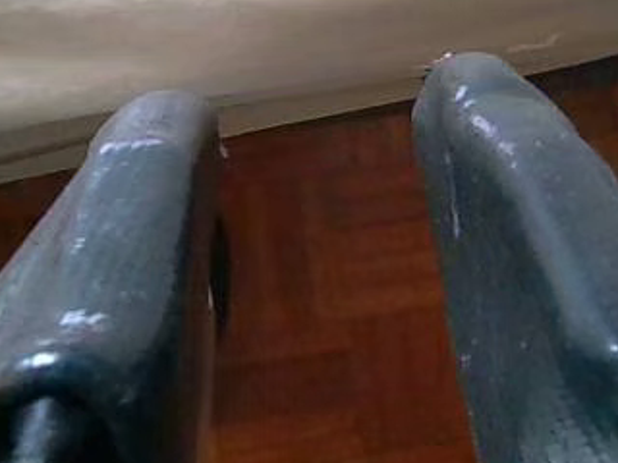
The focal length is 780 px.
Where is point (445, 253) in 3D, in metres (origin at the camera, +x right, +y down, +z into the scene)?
(0.015, 0.002, 0.087)

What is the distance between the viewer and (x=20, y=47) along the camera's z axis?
0.240m

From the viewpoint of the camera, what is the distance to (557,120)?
74 millimetres

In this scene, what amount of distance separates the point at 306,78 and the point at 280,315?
0.596m

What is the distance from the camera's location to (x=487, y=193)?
7.0 cm

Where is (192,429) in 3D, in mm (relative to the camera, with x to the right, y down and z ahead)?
(-10, 17, 69)

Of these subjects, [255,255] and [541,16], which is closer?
[541,16]

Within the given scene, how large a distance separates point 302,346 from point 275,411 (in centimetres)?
8.0

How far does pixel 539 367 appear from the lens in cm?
6.2

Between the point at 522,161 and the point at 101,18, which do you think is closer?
the point at 522,161

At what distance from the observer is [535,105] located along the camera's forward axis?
0.251 feet

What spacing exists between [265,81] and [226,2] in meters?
0.035

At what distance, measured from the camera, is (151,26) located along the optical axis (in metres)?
0.240

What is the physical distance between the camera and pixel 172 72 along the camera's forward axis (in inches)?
9.98

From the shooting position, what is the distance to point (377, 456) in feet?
2.876

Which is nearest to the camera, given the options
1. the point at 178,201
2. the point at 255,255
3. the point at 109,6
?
the point at 178,201

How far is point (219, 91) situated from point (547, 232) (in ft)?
0.699

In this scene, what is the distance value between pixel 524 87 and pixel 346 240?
752 millimetres

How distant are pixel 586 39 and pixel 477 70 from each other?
21.4cm

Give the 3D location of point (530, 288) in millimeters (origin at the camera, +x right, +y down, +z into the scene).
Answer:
(18, 5, 63)

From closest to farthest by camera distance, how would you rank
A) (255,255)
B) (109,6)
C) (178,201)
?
(178,201), (109,6), (255,255)

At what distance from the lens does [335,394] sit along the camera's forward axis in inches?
33.97

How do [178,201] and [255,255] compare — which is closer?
[178,201]
